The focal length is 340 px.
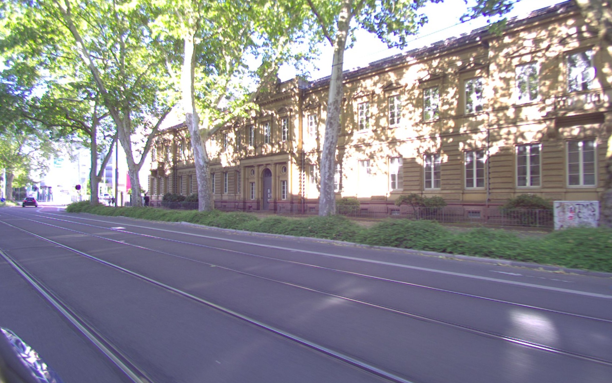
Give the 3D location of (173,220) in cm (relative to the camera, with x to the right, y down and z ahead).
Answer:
(-789, 164, 1997)

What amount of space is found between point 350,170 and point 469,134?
8.45 m

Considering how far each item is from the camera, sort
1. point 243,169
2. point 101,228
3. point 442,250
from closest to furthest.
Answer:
point 442,250 → point 101,228 → point 243,169

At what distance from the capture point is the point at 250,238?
13.4m

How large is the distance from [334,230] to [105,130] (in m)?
35.9

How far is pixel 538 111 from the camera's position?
1741 centimetres

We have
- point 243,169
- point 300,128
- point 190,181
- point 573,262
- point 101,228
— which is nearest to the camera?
point 573,262

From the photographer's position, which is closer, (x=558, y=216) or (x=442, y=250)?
(x=442, y=250)

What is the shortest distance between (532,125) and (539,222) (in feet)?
16.9

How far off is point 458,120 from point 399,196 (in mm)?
5893

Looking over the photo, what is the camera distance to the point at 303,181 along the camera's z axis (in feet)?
93.9

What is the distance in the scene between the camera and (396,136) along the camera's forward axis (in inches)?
911

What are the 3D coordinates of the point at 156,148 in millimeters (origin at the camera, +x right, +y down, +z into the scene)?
(-20847, -5881, 46670)

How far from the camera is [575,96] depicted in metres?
16.6

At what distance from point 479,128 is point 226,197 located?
25553 mm

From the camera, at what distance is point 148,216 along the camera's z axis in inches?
898

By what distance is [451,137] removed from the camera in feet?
67.7

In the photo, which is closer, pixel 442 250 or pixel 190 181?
pixel 442 250

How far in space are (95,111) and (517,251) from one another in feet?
127

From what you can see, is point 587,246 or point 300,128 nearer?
point 587,246

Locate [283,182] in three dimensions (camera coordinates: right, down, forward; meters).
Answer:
(-2.04, -0.78, 30.54)

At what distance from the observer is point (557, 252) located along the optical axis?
7.83 m

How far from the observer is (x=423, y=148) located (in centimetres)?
2180
